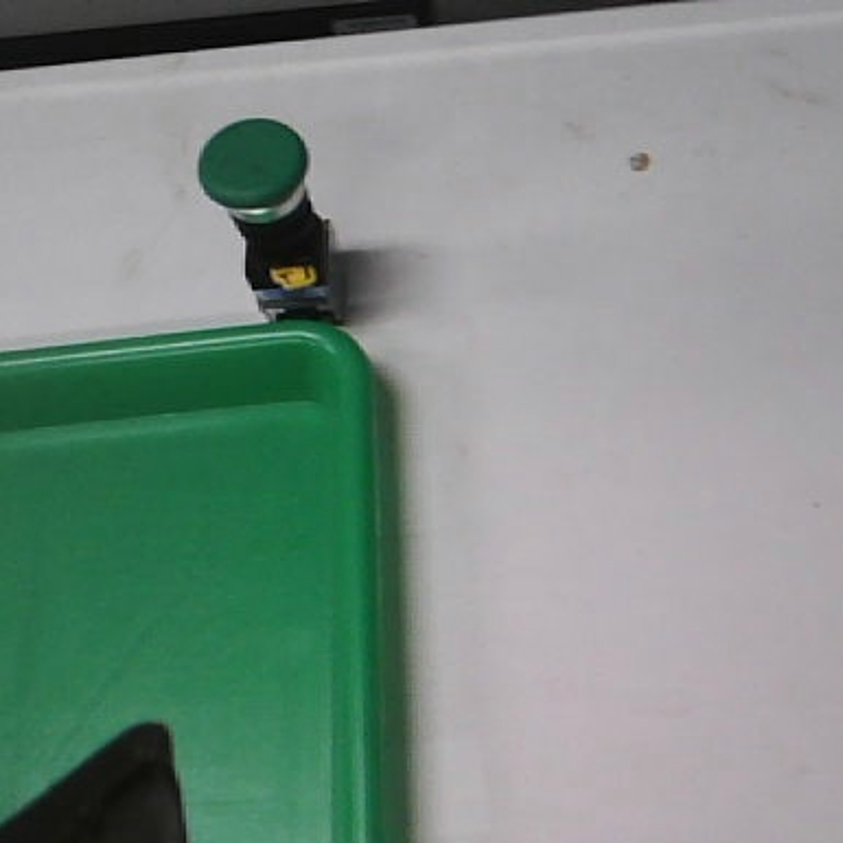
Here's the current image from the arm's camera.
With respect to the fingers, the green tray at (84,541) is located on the left.
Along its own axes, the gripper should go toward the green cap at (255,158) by 3.7 inches to the left and 2.0 inches up.
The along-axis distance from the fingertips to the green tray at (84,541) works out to 10.3 inches.
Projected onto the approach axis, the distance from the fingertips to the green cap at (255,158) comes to 11.2 inches.
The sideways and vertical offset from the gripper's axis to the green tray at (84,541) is 6.3 inches to the left and 3.1 inches down.
